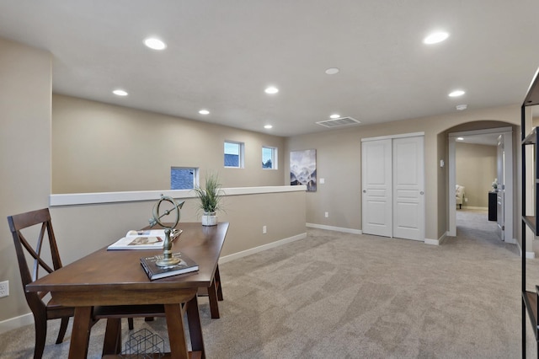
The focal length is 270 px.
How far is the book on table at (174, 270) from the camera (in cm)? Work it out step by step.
Endpoints: (143, 270), (194, 261)
Real size ≈ 22.3 cm
Apparent size = √((194 - 143)² + (270 - 261)²) = 52 px
Distance = focal length × real size / apparent size = 270 × 22.3 / 52 = 115.8 cm
